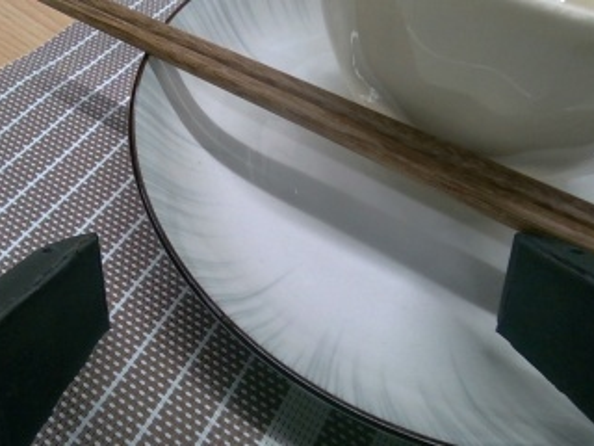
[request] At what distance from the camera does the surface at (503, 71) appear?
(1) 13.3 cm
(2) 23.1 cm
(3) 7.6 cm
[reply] 3
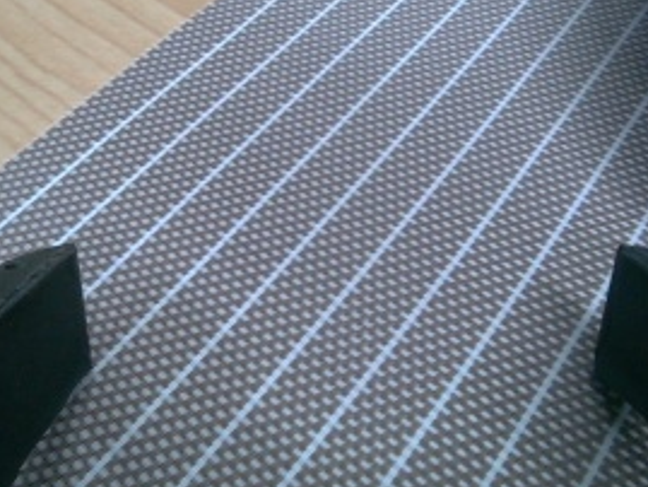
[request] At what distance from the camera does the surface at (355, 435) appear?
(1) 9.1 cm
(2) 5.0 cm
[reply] 1
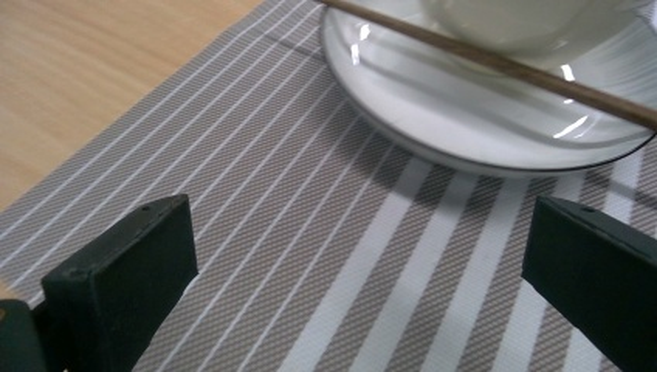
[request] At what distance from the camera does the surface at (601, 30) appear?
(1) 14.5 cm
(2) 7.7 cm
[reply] 1
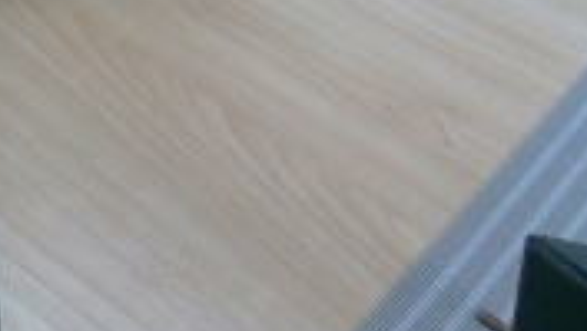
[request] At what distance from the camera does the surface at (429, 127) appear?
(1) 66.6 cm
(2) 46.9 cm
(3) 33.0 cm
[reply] 3
